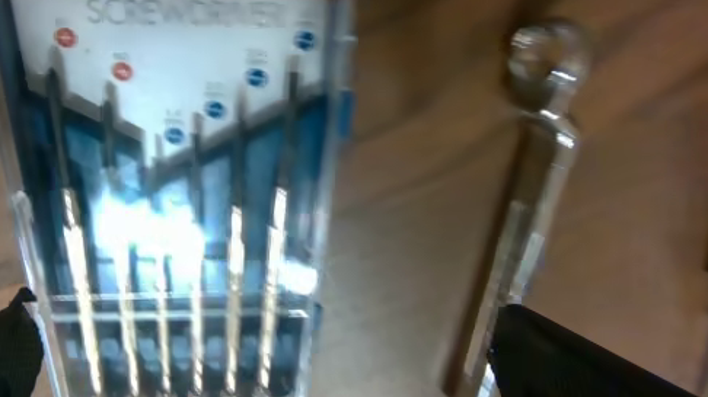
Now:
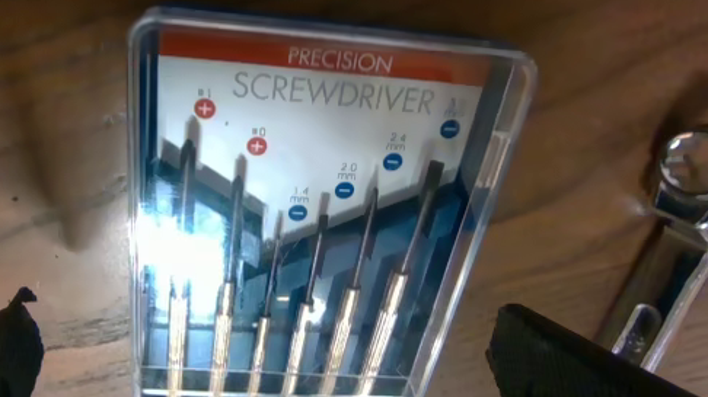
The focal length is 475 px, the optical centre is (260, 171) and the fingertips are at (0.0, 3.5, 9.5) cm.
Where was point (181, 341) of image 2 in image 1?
[83, 270]
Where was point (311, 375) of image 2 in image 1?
[215, 295]
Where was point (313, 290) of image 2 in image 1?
[202, 210]
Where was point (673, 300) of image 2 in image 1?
[541, 194]
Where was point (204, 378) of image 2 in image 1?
[113, 306]
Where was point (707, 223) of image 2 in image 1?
[554, 112]
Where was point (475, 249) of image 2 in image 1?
[336, 155]
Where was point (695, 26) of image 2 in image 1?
out of view
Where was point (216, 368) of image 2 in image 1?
[122, 294]
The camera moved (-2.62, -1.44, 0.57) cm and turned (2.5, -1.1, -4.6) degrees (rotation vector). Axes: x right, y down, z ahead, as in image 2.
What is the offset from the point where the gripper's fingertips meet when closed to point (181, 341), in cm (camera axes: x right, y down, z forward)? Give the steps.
Match in image 1: (83, 270)
Lens distortion: small
Without the rotation = (83, 270) rotated by (-2.5, 1.1, 4.6) degrees = (84, 277)
Shift in x = 84 − 181 = -97 px
Pixels from centre = 84 − 260 = -176 px
Depth = (focal length × move right − pixels from centre × move ahead) ÷ shift = (475 × (-2.62) − (-176) × 0.57) ÷ (-97) = (-1244.5 − (-100.32)) ÷ (-97) = -1144.18 ÷ (-97) = 11.8 cm
Right of the camera = (x − centre x) × depth ÷ focal length = (181 − 260) × 11.8 ÷ 475 = -2.0 cm
Down from the camera = (y − centre y) × depth ÷ focal length = (341 − 171) × 11.8 ÷ 475 = 4.2 cm
From the fingertips = (right, down, depth) − fingertips = (-2.0, 4.2, 11.8) − (0.0, 3.5, 9.5) = (-2.0, 0.7, 2.3) cm
Between the fingers? no
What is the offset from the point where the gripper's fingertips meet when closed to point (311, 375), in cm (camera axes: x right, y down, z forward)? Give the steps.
Match in image 1: (215, 295)
Lens distortion: small
Without the rotation = (215, 295) rotated by (-2.5, 1.1, 4.6) degrees = (213, 313)
Shift in x = 213 − 311 = -98 px
Pixels from centre = 213 − 260 = -47 px
Depth = (focal length × move right − pixels from centre × move ahead) ÷ shift = (475 × (-2.62) − (-47) × 0.57) ÷ (-98) = (-1244.5 − (-26.79)) ÷ (-98) = -1217.71 ÷ (-98) = 12.4 cm
Right of the camera = (x − centre x) × depth ÷ focal length = (311 − 260) × 12.4 ÷ 475 = 1.3 cm
Down from the camera = (y − centre y) × depth ÷ focal length = (375 − 171) × 12.4 ÷ 475 = 5.3 cm
From the fingertips = (right, down, depth) − fingertips = (1.3, 5.3, 12.4) − (0.0, 3.5, 9.5) = (1.3, 1.8, 2.9) cm
Between the fingers? no
